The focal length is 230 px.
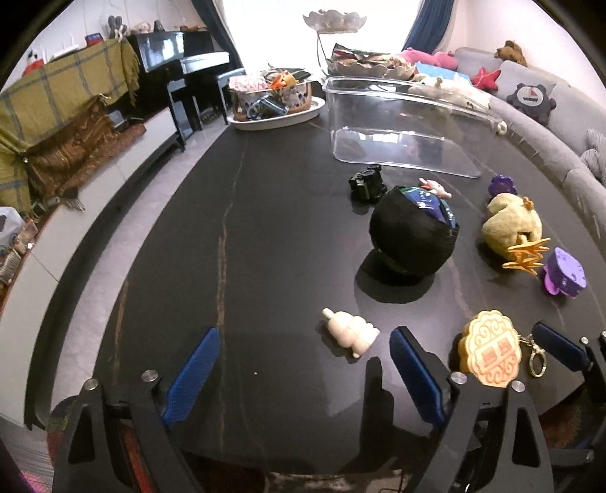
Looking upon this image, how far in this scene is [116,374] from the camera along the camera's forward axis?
130 millimetres

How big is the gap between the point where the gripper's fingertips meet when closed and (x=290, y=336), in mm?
20

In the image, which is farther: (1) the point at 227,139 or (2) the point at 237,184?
(1) the point at 227,139

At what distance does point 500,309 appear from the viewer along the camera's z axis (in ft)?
0.434

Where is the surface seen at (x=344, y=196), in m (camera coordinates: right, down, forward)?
(0.041, -0.068, 0.228)

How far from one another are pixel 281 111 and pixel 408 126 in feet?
0.775

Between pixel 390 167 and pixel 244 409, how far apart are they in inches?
11.34

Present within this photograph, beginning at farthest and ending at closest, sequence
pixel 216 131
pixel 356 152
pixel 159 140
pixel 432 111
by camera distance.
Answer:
pixel 216 131
pixel 159 140
pixel 356 152
pixel 432 111

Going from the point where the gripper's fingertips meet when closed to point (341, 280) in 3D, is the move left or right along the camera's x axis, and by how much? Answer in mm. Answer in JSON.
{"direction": "right", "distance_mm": 28}

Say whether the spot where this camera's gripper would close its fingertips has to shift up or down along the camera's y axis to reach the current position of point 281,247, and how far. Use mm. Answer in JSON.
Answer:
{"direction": "up", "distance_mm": 49}

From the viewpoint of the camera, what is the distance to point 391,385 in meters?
0.118

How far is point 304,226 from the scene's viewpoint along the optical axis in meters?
0.206

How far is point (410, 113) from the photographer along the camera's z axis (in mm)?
198

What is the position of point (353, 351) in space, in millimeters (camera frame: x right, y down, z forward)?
(29, 50, 126)

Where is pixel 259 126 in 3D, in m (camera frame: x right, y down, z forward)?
(-0.082, -0.253, 0.373)

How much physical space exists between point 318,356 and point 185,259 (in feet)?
0.485

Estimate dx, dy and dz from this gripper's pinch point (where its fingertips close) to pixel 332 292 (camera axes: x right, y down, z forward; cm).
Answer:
(2.1, -1.4, 3.1)

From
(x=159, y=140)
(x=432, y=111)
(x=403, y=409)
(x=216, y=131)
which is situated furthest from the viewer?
(x=216, y=131)

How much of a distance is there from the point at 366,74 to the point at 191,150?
145.7 cm

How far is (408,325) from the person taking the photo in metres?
0.140

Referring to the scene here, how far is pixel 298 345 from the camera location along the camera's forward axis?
5.55 inches

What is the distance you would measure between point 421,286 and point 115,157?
1.356m

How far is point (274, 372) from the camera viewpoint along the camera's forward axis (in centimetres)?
13.1

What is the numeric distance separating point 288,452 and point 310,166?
287 millimetres

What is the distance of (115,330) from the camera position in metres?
0.155

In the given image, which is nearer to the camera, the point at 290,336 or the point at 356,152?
the point at 290,336
